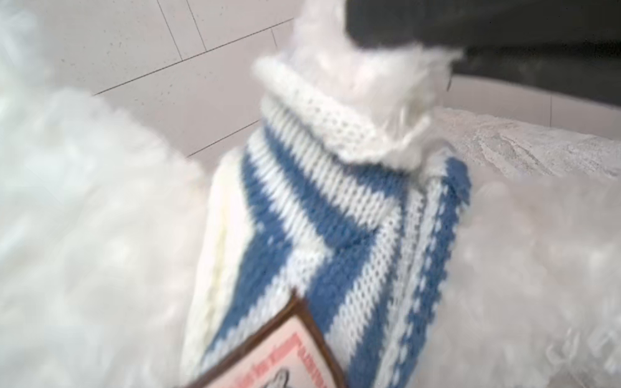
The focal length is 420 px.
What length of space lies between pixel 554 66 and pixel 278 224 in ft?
0.221

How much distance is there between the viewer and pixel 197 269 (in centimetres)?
10.2

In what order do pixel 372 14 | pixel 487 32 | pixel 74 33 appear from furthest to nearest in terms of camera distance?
1. pixel 74 33
2. pixel 372 14
3. pixel 487 32

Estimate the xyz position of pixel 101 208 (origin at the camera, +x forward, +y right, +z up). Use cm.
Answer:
(9.9, -4.3, -0.3)

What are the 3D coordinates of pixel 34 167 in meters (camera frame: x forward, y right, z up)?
(0.092, -0.052, 0.005)

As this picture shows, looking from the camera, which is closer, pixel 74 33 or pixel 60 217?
pixel 60 217

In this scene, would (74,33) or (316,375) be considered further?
(74,33)

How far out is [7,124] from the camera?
0.090 metres

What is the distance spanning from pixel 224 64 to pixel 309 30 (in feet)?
1.927

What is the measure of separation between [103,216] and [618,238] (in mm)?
124

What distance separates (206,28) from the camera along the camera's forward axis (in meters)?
0.638

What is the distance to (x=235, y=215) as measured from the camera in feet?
0.348

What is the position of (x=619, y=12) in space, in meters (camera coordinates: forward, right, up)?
(0.059, 0.050, 0.027)

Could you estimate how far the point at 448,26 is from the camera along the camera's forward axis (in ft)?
0.269

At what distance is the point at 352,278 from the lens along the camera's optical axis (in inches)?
3.48

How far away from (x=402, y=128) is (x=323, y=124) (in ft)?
0.059

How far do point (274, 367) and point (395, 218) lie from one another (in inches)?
1.50

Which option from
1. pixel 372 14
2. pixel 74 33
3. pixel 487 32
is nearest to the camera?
pixel 487 32

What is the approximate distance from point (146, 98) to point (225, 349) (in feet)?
1.928

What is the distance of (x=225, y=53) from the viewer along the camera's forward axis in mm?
663

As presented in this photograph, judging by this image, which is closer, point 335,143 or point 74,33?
point 335,143

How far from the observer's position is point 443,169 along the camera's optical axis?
0.090 m

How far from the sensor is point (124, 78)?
0.603 meters
